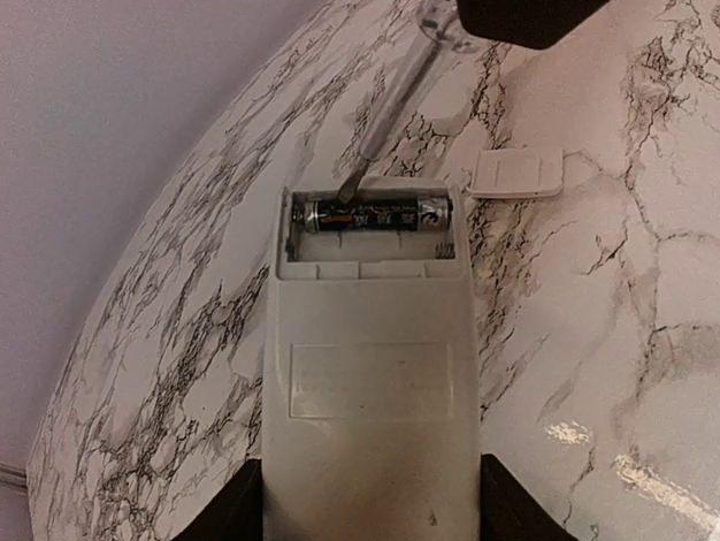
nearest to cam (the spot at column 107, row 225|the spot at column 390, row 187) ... The spot at column 390, row 187
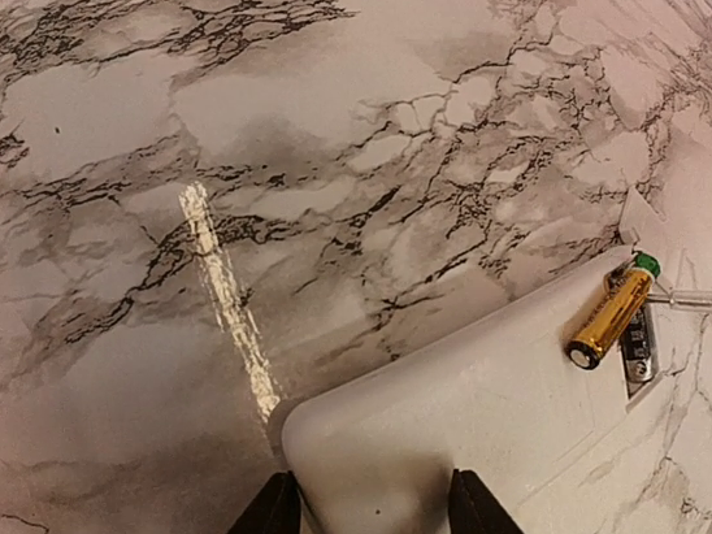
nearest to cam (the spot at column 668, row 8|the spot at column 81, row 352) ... The spot at column 81, row 352
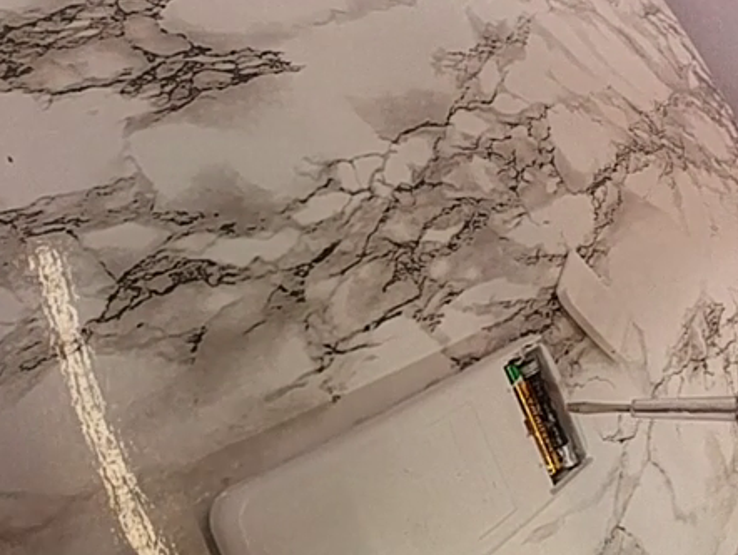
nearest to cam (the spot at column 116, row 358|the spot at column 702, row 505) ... The spot at column 116, row 358
